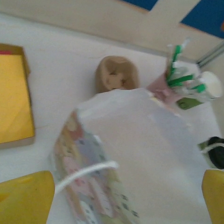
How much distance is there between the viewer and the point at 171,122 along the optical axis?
0.244 metres

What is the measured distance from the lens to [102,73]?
0.442m

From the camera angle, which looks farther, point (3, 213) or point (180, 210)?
point (180, 210)

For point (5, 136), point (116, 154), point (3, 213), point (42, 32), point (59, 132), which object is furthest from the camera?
point (42, 32)

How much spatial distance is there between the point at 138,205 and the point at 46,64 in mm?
421

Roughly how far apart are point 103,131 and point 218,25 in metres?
0.607

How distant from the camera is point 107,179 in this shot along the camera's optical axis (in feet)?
0.607

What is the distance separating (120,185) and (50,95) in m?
0.346

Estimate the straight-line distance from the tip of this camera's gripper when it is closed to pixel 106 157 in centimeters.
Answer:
8.5

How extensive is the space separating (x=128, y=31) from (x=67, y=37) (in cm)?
20.8

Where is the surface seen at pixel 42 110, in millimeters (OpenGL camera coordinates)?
(-160, 4, -436)

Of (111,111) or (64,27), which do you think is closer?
(111,111)

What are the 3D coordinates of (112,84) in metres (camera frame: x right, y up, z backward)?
(0.001, 0.072, -0.489)

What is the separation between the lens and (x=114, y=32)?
619mm

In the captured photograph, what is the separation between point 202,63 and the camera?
82.0 centimetres

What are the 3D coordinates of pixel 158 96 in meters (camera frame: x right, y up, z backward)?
(0.131, 0.044, -0.510)

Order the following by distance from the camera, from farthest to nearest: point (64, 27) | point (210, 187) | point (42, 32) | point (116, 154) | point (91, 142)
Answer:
point (64, 27), point (42, 32), point (116, 154), point (91, 142), point (210, 187)

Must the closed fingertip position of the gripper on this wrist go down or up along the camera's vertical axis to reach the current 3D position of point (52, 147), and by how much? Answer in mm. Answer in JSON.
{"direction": "down", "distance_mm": 43}

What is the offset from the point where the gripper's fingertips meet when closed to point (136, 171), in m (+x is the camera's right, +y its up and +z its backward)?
(0.057, -0.122, -0.383)

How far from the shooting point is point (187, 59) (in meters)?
0.807

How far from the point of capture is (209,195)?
3.31 inches

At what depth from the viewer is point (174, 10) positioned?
56.2 cm

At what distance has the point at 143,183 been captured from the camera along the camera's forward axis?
1.550 ft

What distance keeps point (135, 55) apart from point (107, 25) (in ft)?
0.442

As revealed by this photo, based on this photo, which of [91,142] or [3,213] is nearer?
[3,213]

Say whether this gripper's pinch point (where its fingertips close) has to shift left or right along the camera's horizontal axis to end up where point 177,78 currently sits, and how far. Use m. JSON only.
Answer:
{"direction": "right", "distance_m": 0.151}

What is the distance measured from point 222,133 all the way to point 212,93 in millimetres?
324
